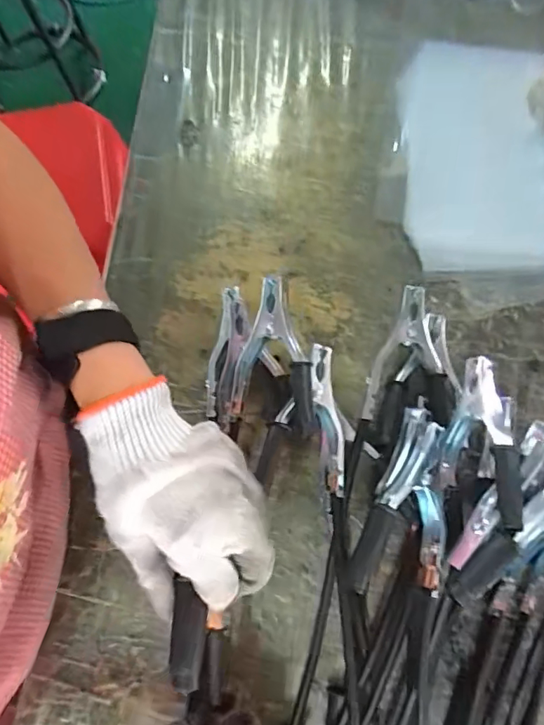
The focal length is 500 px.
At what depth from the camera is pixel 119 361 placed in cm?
31.3

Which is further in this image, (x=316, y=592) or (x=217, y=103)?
(x=217, y=103)

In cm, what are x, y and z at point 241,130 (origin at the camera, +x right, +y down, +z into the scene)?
(-3.5, -26.3, 57.4)

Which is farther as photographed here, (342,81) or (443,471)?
(342,81)

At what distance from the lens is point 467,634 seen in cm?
43.4

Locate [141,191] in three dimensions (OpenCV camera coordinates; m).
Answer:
(-0.144, -0.189, 0.559)

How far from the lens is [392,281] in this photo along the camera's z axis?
1.713ft

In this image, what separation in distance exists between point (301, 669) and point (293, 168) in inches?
19.32

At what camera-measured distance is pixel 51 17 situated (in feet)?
4.730

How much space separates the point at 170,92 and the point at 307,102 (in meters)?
0.160

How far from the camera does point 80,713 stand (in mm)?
423

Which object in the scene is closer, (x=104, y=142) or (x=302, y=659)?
(x=302, y=659)

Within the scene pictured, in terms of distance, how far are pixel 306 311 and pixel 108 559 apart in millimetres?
302

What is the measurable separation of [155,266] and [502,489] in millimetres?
394

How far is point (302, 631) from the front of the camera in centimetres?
43.9

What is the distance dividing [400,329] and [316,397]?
99mm

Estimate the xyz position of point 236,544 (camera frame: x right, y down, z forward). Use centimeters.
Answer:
(-2.1, 10.7, 29.5)

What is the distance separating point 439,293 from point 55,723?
526mm

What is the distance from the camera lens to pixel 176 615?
0.302m

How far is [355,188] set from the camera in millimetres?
551

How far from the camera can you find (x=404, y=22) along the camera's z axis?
61.4cm

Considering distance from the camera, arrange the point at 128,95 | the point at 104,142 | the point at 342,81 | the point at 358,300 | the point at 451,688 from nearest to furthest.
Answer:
1. the point at 451,688
2. the point at 358,300
3. the point at 342,81
4. the point at 104,142
5. the point at 128,95

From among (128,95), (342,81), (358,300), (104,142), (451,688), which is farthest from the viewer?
(128,95)
